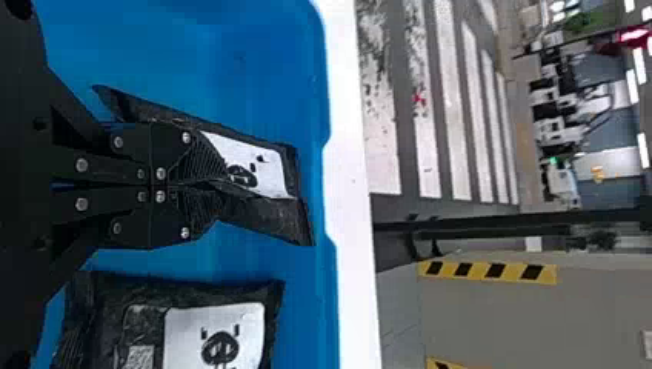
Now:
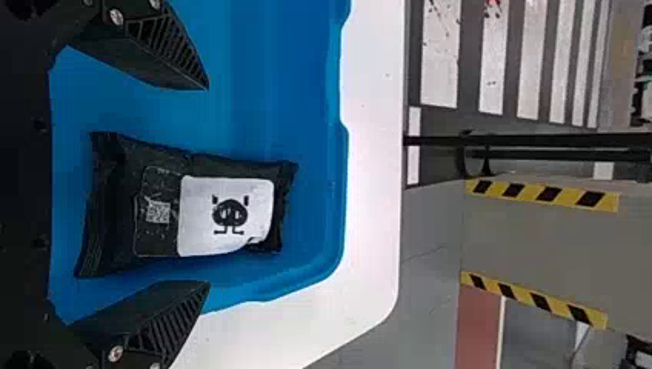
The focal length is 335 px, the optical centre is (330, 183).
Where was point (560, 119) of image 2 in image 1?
[489, 198]
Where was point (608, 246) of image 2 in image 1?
[556, 318]
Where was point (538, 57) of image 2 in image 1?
[462, 147]
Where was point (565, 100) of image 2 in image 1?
[490, 183]
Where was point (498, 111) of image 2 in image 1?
[437, 194]
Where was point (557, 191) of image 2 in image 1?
[502, 267]
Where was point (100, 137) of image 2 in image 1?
[79, 280]
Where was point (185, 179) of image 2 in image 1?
[170, 313]
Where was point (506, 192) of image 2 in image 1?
[457, 272]
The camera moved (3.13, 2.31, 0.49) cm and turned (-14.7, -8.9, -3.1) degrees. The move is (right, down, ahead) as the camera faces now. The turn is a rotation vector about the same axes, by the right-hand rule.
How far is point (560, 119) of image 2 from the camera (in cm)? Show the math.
Match in image 1: (489, 198)
Lens distortion: small
Without the rotation = (489, 198) rotated by (14.7, 8.9, 3.1) degrees = (564, 119)
Disparity in x = 564 − 560 = 4 px, too small to triangulate
Depth ≈ 357.9 cm
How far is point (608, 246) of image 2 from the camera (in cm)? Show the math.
Match in image 1: (556, 318)
Lens distortion: small
Without the rotation = (556, 318) rotated by (14.7, 8.9, 3.1) degrees = (613, 249)
Disparity in x = 613 − 608 = 5 px, too small to triangulate
Depth ≈ 168.1 cm
